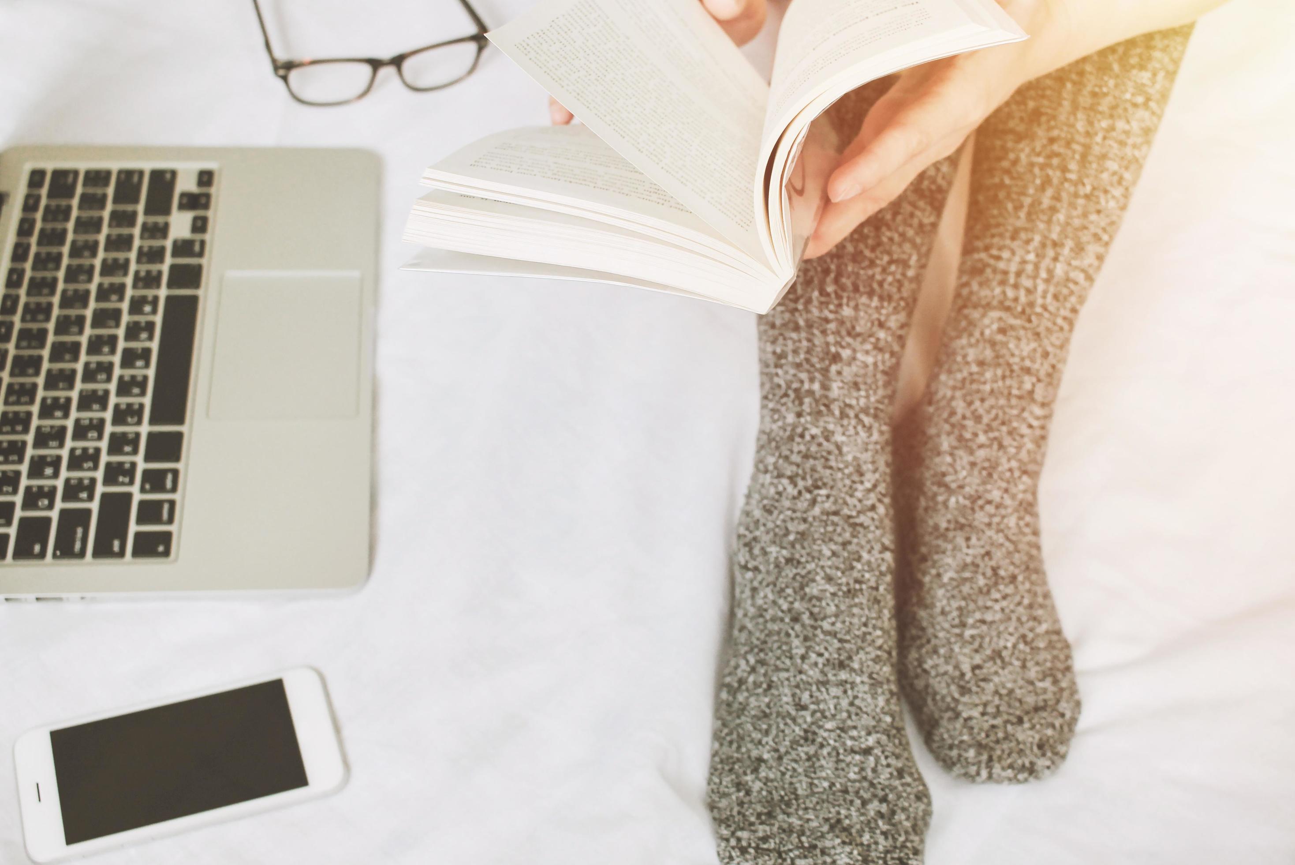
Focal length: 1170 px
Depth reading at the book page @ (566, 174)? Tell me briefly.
Depth: 0.561 metres.
